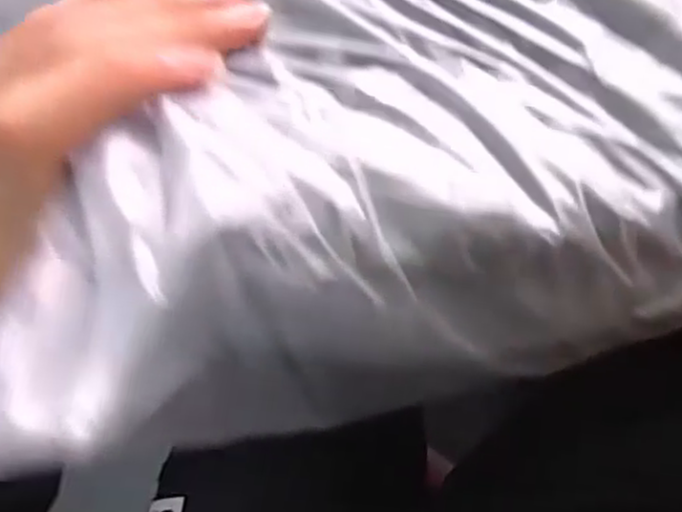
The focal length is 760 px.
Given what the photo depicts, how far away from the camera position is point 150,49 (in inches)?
7.63

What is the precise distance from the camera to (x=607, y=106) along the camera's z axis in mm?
189

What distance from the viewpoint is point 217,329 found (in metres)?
0.164

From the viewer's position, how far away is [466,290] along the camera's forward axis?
17.5cm

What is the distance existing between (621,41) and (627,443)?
11.64 inches

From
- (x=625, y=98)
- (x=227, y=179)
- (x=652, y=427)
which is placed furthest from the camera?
(x=652, y=427)

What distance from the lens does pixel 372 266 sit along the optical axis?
0.548 ft

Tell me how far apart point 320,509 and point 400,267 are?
291 mm

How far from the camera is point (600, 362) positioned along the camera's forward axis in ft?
1.415

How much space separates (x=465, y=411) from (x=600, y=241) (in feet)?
0.949

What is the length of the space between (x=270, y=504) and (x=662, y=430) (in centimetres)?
22.5

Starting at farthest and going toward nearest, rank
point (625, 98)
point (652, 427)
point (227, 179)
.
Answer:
point (652, 427)
point (625, 98)
point (227, 179)

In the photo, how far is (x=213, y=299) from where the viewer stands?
15.9 centimetres

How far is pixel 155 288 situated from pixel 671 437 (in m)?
0.358

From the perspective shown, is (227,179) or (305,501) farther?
(305,501)

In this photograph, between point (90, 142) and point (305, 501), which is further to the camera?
point (305, 501)

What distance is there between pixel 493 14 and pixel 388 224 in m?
0.086

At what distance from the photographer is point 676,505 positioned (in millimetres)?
400

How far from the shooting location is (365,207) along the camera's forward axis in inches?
6.51

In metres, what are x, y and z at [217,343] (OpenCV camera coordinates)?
(-0.024, 0.019, 0.166)

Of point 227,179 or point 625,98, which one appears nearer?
point 227,179

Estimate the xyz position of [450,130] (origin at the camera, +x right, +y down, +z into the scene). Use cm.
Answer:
(2.8, -3.0, 18.4)

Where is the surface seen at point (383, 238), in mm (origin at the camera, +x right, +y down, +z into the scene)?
(10, -3, 166)
